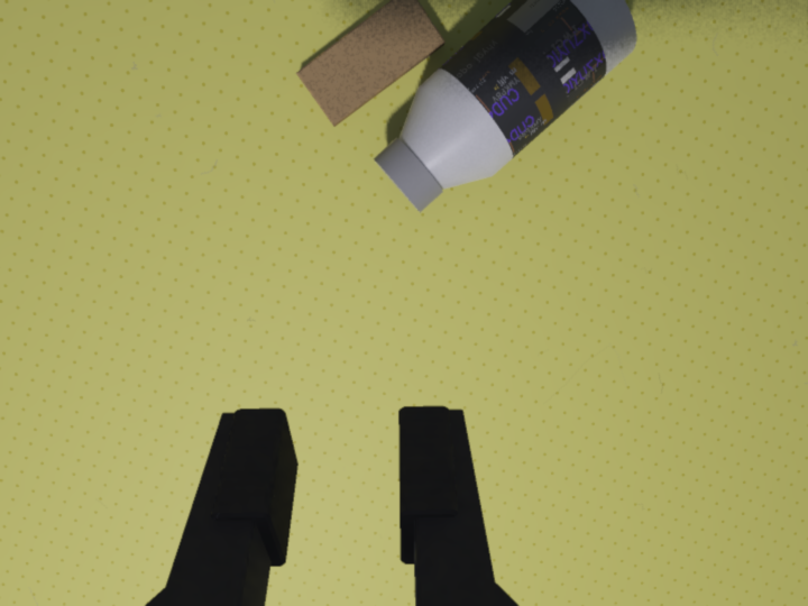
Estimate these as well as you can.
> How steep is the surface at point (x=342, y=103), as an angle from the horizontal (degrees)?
0
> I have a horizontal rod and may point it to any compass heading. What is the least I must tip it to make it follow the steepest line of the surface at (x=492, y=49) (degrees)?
37
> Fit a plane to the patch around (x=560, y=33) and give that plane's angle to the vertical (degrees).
86
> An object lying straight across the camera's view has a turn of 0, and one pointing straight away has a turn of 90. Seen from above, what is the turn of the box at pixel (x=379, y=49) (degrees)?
36
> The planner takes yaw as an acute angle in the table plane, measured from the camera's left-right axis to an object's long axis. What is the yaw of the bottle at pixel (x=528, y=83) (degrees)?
42
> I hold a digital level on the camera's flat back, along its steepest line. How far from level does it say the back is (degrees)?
11
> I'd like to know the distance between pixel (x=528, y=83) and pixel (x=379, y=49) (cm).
7
